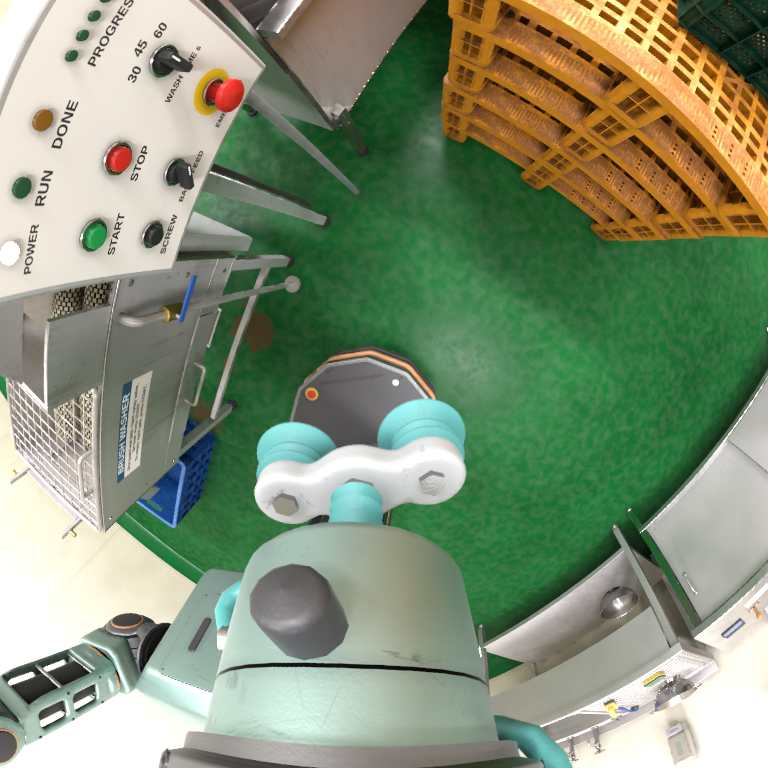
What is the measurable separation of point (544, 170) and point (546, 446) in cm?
116.1

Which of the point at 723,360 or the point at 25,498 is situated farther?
the point at 25,498

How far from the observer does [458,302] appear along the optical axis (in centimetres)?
134.5

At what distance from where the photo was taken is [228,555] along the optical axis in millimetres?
2024

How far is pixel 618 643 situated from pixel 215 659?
5.594 ft

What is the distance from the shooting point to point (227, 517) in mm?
1891

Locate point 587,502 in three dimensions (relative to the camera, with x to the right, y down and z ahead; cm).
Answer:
(106.8, 62.2, 158.3)

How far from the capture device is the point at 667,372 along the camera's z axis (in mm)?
1310

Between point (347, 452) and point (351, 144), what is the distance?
1334 mm

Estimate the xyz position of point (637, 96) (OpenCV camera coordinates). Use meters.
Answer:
(0.460, -0.522, 0.373)

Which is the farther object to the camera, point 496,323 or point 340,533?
point 496,323

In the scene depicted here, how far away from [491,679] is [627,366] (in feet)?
8.645

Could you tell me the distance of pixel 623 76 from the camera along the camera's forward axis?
37.6cm

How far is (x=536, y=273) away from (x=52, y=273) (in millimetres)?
1428

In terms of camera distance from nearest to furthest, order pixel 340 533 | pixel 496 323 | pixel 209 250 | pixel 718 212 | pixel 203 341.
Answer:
pixel 340 533 → pixel 718 212 → pixel 209 250 → pixel 203 341 → pixel 496 323

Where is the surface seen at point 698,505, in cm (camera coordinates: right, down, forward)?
(151.6, 58.6, 116.5)

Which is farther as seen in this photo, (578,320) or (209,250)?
(578,320)

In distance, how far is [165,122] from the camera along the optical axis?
247mm

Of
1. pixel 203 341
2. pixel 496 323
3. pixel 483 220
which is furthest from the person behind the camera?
pixel 496 323

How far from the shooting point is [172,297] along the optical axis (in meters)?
0.698

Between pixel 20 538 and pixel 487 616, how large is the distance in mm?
3214

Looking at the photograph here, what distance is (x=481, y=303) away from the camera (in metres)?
1.334

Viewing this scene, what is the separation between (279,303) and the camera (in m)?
1.426
